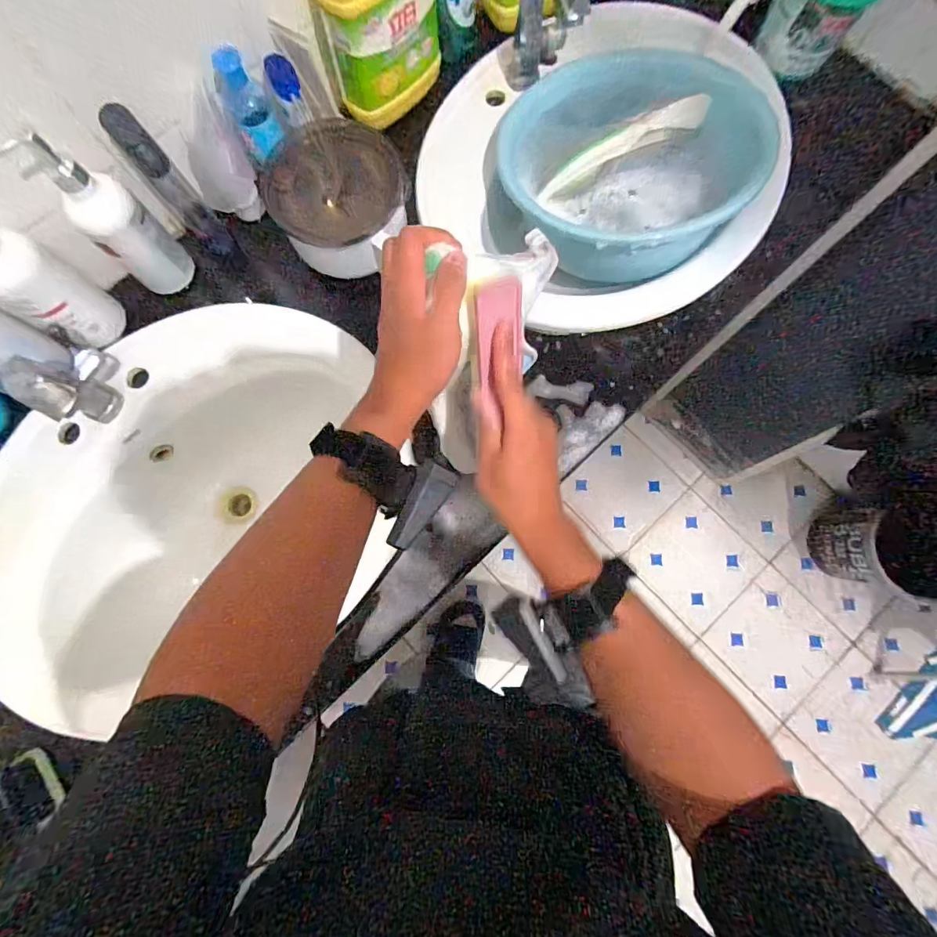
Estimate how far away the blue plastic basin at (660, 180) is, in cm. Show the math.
Opposite edges: (492, 158), (778, 158)
Real size ≈ 37.3 cm
Size in the image = 778 - 492 = 286 px
Focal length ≈ 460 px
Depth = focal length × real size / size in the image = 460 × 37.3 / 286 = 60.0 cm
